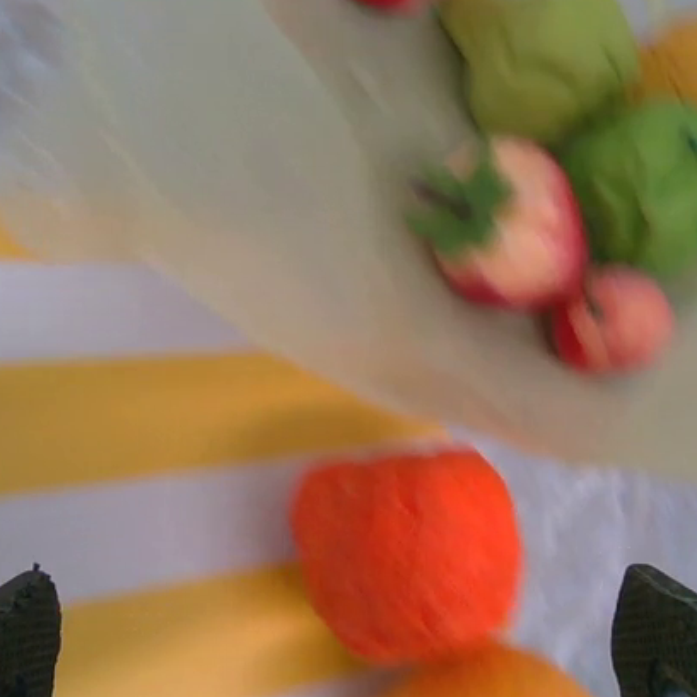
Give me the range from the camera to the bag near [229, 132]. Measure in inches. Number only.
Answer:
9.3
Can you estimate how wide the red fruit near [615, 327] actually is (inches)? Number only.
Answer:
1.7
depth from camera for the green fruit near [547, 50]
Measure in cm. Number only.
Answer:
25.0
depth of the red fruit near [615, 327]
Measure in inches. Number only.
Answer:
9.6
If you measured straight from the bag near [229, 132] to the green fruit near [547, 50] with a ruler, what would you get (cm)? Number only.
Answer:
12.4
